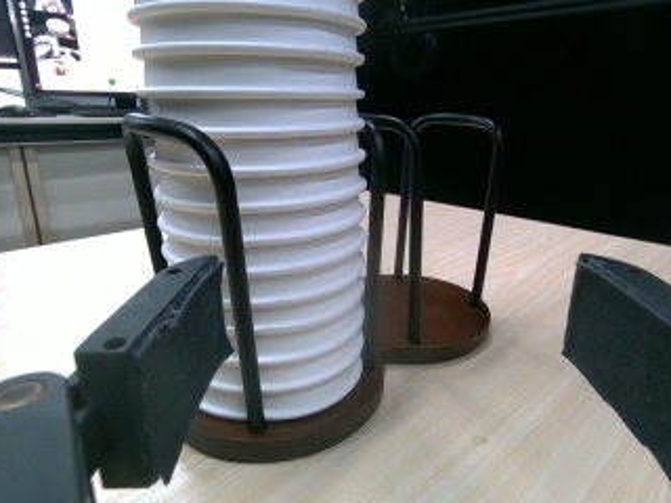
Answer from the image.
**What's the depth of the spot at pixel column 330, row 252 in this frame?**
I'd say 0.18m.

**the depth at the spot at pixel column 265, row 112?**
Roughly 0.15m from the viewpoint.

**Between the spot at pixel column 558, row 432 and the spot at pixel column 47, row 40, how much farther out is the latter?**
The spot at pixel column 47, row 40 is 1.33m farther back.

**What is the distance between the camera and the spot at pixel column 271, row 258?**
I'd estimate 0.17m.

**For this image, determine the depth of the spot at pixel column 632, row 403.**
The spot at pixel column 632, row 403 sits about 0.08m away.

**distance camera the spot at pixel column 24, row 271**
Looks like 0.39m.

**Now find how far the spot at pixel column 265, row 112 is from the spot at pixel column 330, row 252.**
Somewhere around 0.06m.

